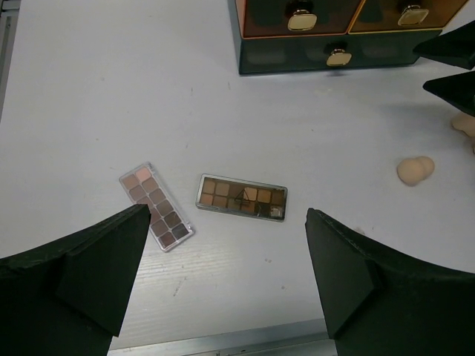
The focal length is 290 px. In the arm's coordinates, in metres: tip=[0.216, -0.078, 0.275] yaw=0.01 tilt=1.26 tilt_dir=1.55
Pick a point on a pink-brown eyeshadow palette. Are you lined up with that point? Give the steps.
Pink-brown eyeshadow palette: pixel (171, 229)
Where the gripper would land, going straight down: (220, 264)
Error right in the image ≈ -0.070 m
Error up in the image ≈ 0.045 m
Image right, in the arm's axes = (cos(yaw), sin(yaw)) = (cos(0.01), sin(0.01)) = (1.000, 0.010)
Image up, in the arm's axes = (-sin(yaw), cos(yaw)) = (-0.010, 1.000)
Move = error right × image right + error up × image up = -0.070 × (1.000, 0.010) + 0.045 × (-0.010, 1.000) = (-0.070, 0.044) m
Goal = tip + move = (0.216, -0.078) + (-0.070, 0.044) = (0.146, -0.034) m
Distance to move = √((-0.070)² + 0.044²) = 0.083 m
Lined up (within 0.02 m)? 0.083 ≥ 0.02, so no
